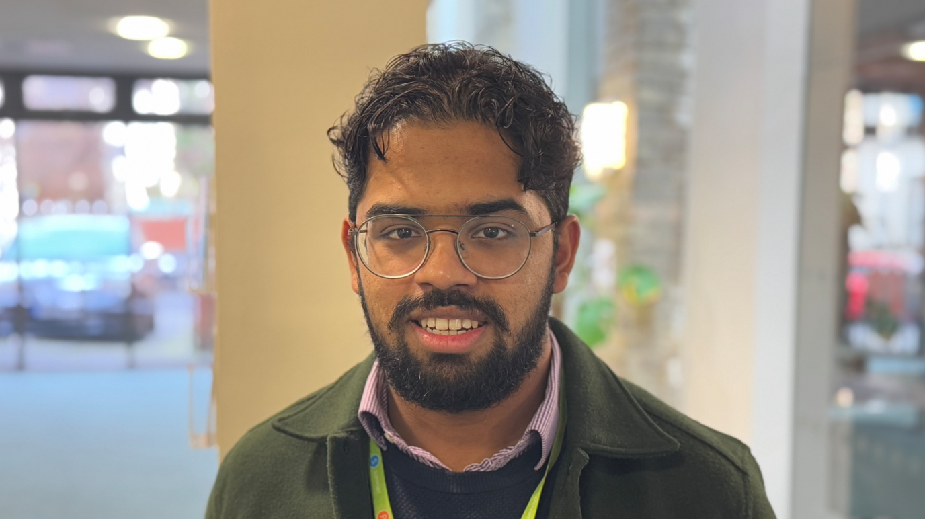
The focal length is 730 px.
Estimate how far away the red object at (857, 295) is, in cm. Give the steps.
Edges: (857, 270), (857, 319)
Physical size ≈ 18.2 cm
Size in pixels = 319 - 270 = 49 px
Depth = focal length * physical size / size in pixels = 730 * 18.2 / 49 = 271.1 cm
